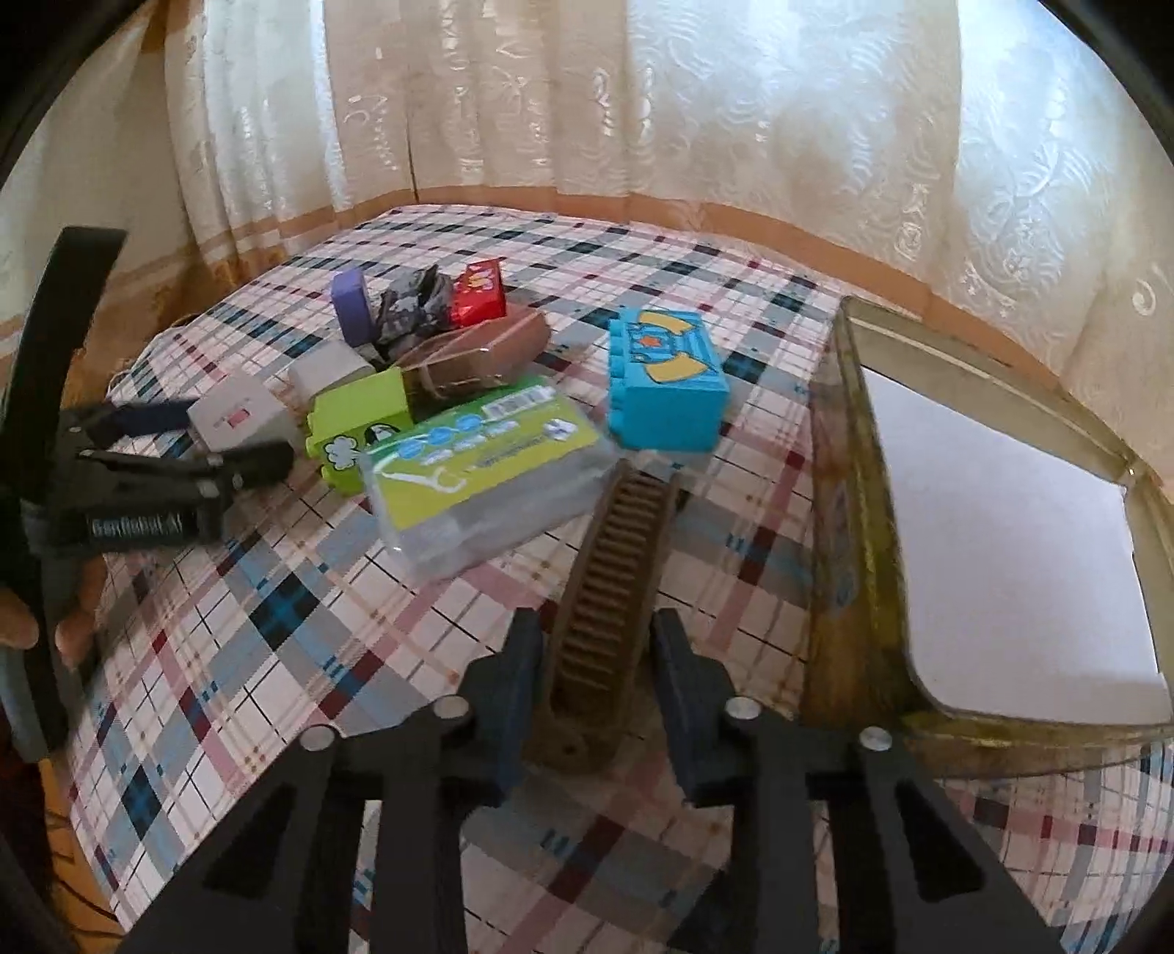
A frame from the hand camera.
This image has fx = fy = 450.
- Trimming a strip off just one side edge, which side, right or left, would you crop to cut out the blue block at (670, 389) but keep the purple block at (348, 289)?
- Right
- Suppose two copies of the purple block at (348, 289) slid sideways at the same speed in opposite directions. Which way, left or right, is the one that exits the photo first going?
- Left
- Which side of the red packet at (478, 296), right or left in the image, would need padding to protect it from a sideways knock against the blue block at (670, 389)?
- Right
